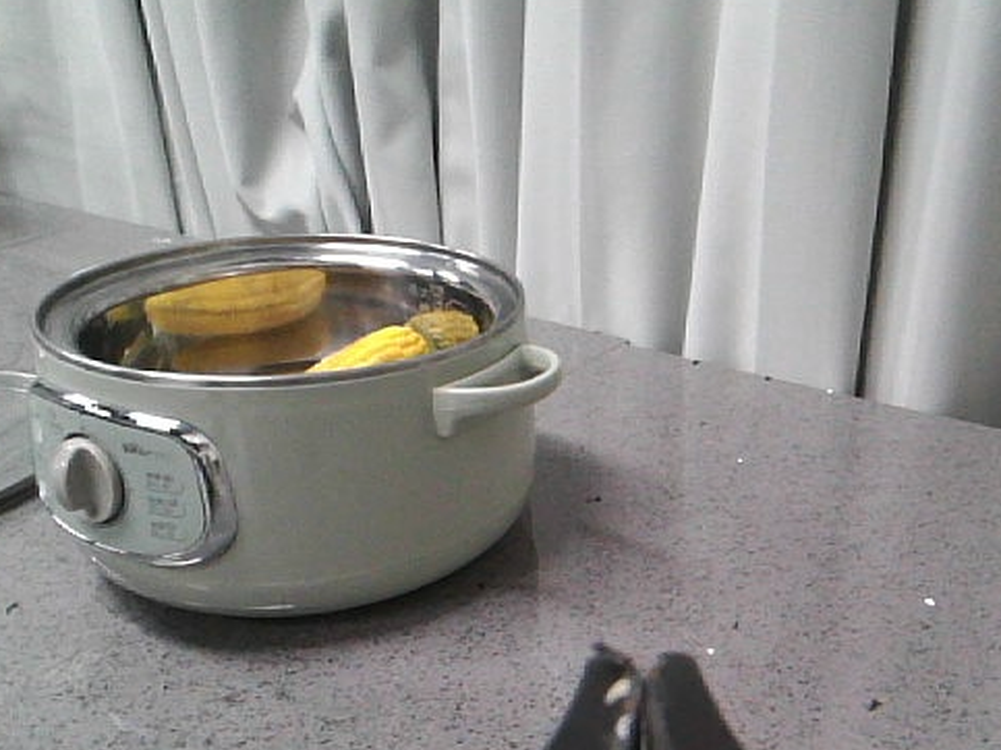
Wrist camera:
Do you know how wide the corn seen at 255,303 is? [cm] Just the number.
3.2
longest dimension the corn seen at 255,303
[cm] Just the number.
9.9
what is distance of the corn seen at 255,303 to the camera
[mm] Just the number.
606
